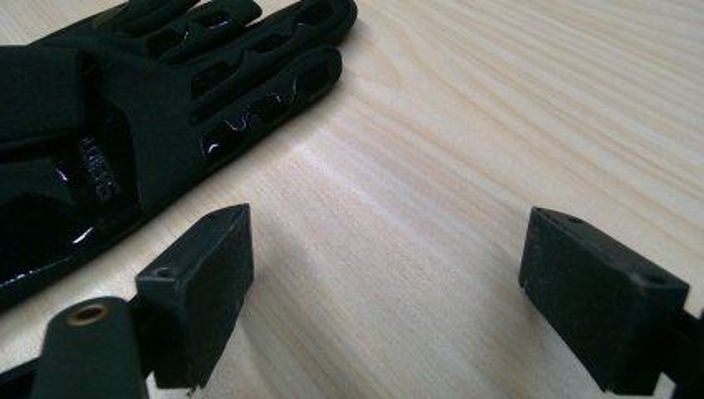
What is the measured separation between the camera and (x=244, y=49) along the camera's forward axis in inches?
5.11

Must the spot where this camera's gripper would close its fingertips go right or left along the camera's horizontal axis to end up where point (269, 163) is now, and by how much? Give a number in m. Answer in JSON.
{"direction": "left", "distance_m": 0.037}

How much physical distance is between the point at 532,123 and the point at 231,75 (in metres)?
0.11

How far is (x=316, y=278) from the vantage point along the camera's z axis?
0.10 metres

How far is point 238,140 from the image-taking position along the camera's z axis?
0.12m

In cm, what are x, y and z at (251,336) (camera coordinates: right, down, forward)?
(-2.7, 3.7, 9.7)

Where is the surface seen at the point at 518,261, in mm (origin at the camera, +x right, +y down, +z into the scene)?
(50, 19, 107)

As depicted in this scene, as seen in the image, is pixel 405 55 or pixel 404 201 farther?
pixel 405 55

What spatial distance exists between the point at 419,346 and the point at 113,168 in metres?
0.10

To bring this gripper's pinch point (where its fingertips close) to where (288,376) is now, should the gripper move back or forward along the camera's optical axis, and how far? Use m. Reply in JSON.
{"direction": "back", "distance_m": 0.020}

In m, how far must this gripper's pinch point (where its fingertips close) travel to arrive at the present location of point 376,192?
0.01

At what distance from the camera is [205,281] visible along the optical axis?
0.07 m

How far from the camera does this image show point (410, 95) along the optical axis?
0.457 ft

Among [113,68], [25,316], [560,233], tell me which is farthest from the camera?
[113,68]

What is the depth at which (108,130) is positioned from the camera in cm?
11.2

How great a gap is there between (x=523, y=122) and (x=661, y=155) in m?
0.05

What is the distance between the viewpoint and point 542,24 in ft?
0.53

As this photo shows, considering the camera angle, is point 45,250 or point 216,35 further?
point 216,35

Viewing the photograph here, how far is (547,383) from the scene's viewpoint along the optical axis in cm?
9.1

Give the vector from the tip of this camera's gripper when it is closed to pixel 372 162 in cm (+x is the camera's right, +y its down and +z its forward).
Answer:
(-0.1, -1.9, 1.2)

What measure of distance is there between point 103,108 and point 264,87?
51 mm

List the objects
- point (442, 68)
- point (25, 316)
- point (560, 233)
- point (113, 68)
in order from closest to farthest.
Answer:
point (560, 233) < point (25, 316) < point (113, 68) < point (442, 68)

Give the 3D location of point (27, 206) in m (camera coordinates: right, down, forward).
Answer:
(-0.092, 0.002, 0.102)

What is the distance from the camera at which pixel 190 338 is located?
0.198 feet

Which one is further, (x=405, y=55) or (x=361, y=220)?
(x=405, y=55)

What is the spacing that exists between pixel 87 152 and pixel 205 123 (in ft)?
0.12
